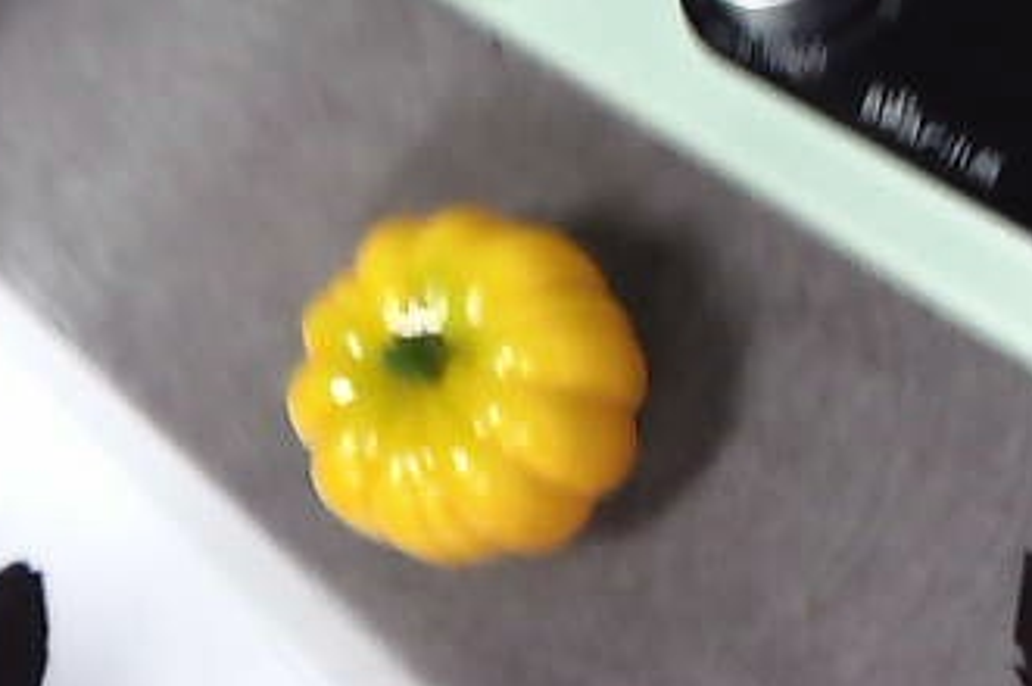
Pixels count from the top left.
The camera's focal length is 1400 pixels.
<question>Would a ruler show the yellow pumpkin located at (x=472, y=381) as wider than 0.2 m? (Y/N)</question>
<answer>N</answer>
